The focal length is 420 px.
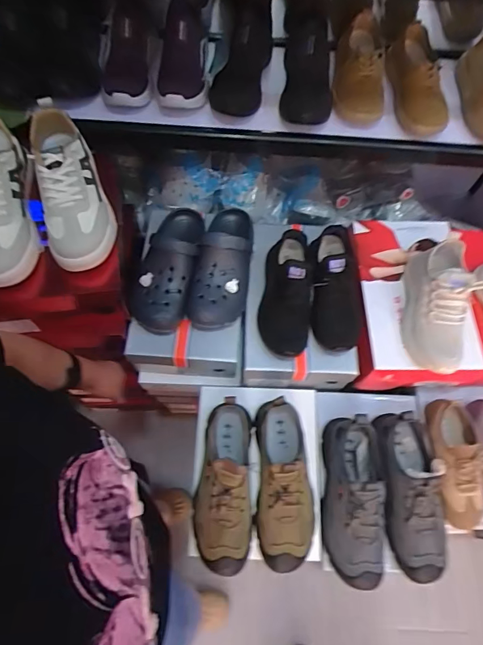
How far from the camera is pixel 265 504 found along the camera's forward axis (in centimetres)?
69.1

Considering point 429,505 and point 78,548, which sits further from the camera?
point 429,505

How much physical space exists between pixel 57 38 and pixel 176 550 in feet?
3.96

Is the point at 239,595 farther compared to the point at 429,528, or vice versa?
the point at 239,595

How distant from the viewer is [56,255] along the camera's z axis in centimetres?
63.0

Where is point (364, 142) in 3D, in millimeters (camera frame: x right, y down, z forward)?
(230, -335, 788)

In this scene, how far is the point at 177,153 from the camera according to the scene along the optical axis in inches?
34.80

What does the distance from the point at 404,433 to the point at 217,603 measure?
2.324 feet

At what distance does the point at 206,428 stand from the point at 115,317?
26.6cm

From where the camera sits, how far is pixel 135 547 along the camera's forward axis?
0.986 feet

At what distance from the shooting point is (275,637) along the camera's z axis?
50.22 inches

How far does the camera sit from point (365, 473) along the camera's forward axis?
2.369 ft

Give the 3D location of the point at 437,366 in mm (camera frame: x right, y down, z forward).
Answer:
(326, 73, 700)

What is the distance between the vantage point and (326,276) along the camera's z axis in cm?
72.9

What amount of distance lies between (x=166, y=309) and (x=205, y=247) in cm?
13.0

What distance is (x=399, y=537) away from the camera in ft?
2.32

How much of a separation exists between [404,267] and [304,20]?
48.3 cm

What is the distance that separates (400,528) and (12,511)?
58.9 centimetres

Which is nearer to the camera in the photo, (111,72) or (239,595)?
(111,72)

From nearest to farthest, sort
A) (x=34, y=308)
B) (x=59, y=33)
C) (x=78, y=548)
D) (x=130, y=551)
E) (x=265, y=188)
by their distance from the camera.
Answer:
(x=78, y=548)
(x=130, y=551)
(x=34, y=308)
(x=59, y=33)
(x=265, y=188)

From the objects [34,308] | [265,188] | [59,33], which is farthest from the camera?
[265,188]

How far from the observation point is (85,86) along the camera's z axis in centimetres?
77.0

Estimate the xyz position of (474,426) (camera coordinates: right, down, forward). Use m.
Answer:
(0.431, 0.192, 0.781)
